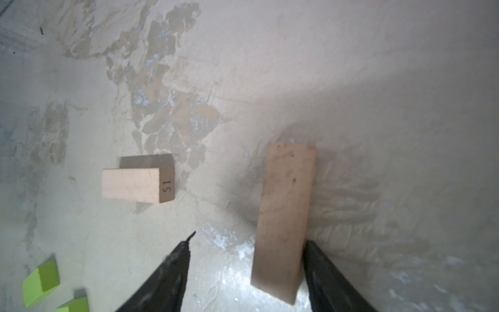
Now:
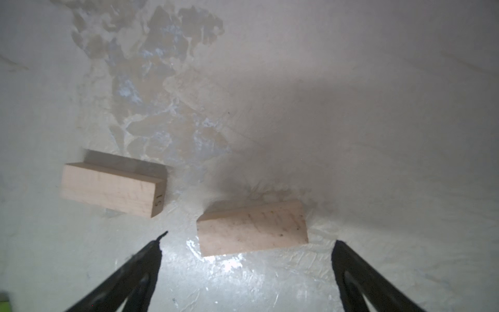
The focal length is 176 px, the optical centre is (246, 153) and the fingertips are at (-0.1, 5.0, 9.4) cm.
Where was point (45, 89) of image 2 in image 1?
[95, 119]
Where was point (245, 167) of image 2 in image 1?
[240, 133]
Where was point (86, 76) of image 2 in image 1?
[115, 99]
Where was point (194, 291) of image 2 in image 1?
[212, 285]
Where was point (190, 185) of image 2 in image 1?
[193, 167]
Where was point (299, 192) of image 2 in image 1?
[307, 143]
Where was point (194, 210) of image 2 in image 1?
[200, 192]
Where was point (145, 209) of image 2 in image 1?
[154, 195]
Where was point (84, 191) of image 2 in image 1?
[114, 188]
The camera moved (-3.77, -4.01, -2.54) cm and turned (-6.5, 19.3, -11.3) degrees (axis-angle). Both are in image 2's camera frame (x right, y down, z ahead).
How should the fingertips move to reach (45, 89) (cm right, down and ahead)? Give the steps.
In image 1: (95, 119)
Lens distortion: small
Without the rotation = (95, 119) rotated by (6.5, -19.3, 11.3) degrees = (-52, 19)
Disparity in x = -52 - 45 = -97 px
Pixels from centre = -52 - 246 = -298 px
Depth = (focal length * move right - pixels from centre * move ahead) / disparity = (176 * (-3.77) - (-298) * (-2.54)) / (-97) = (-663.52 - 756.92) / (-97) = -1420.44 / (-97) = 14.6 cm
Right of the camera ≈ -16.8 cm
Down from the camera ≈ -5.0 cm
Offset = (right, down, depth) - fingertips = (-16.8, -5.0, 14.6) - (-0.1, 5.0, 9.4) = (-16.7, -10.0, 5.2) cm
Would closing now pinch that exact spot? no
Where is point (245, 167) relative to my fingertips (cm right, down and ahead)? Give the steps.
In image 1: (240, 133)
Lens distortion: small
Without the rotation = (240, 133) rotated by (6.5, -19.3, 11.3) degrees = (184, 103)
Disparity in y = 103 - 167 = -64 px
Pixels from centre = 103 - 153 = -50 px
Depth = (focal length * move down - pixels from centre * move ahead) / disparity = (176 * (-4.01) - (-50) * (-2.54)) / (-64) = (-705.76 - 127) / (-64) = -832.76 / (-64) = 13.0 cm
Right of the camera = (x - centre x) * depth / focal length = (245 - 246) * 13.0 / 176 = -0.1 cm
Down from the camera = (y - centre y) * depth / focal length = (167 - 153) * 13.0 / 176 = 1.0 cm
Offset = (right, down, depth) - fingertips = (-0.1, 1.0, 13.0) - (-0.1, 5.0, 9.4) = (0.0, -4.0, 3.6) cm
Would closing now pinch that exact spot? no
